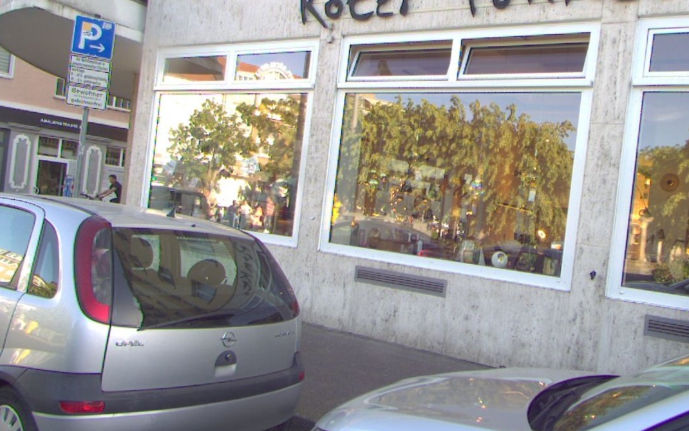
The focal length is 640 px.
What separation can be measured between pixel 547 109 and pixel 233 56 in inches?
234

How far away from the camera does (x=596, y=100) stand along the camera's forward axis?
235 inches

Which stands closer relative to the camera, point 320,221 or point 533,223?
point 320,221

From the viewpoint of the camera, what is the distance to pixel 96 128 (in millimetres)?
26867

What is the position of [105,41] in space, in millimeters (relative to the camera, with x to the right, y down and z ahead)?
(-2662, -1897, 7742)

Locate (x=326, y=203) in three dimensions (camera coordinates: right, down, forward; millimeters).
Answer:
(-192, -137, 7991)

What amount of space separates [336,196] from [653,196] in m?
5.98

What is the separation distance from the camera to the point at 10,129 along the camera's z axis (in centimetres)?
2554

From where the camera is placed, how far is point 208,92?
9.55 metres

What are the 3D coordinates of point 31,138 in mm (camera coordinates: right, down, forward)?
(-11591, -2770, 25891)

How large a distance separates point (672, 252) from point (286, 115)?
32.3ft

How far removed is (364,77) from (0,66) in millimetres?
21772

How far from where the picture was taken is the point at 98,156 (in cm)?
2699

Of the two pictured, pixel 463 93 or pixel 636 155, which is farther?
pixel 463 93

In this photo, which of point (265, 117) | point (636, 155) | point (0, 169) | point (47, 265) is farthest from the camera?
point (0, 169)

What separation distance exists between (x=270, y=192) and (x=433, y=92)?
2.94 metres

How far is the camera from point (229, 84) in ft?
30.5

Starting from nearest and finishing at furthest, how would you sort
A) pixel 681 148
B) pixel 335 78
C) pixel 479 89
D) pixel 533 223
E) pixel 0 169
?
1. pixel 479 89
2. pixel 335 78
3. pixel 681 148
4. pixel 533 223
5. pixel 0 169

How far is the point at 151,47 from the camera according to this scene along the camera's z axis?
409 inches

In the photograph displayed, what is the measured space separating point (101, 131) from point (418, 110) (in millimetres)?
16594

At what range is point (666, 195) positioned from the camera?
1041cm

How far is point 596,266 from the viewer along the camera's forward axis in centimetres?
586

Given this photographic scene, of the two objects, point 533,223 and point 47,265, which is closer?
point 47,265
